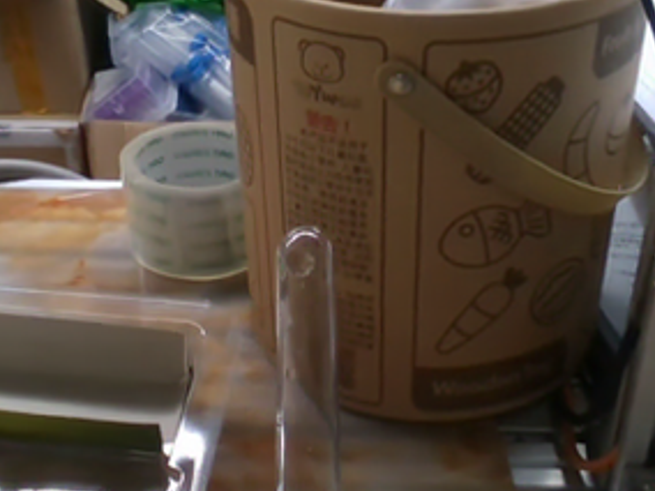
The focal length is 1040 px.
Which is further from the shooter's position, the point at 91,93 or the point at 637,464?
the point at 91,93

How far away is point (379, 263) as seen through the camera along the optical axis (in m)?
0.48

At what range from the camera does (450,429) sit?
526 millimetres

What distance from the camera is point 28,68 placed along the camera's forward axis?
1851mm

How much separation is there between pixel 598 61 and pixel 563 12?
0.117 ft

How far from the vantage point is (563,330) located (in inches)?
20.54

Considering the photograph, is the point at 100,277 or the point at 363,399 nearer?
the point at 363,399

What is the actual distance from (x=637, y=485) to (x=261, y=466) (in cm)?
17.4

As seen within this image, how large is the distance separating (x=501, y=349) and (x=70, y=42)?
1.48 meters

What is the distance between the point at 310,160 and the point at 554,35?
0.12m

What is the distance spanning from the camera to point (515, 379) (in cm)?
52.0

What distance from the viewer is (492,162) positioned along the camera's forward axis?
17.26 inches

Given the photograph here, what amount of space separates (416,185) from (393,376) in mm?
111

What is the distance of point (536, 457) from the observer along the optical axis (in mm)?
513

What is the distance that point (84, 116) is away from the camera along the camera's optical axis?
1.86 metres

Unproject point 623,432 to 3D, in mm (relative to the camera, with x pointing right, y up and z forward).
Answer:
(130, -82, 456)

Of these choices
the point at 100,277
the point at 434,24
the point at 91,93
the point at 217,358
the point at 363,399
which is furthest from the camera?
the point at 91,93

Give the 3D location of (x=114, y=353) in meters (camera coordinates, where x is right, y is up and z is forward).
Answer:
(-0.109, -0.055, 0.530)

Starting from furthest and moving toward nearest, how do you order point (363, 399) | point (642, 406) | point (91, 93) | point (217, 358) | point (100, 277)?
1. point (91, 93)
2. point (100, 277)
3. point (217, 358)
4. point (363, 399)
5. point (642, 406)

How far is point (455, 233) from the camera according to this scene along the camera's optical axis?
46.2 centimetres

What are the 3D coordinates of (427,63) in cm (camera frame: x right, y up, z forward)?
(4.0, 7.2, 41.6)

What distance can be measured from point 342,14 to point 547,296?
0.568 ft

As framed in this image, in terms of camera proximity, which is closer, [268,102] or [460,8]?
[460,8]
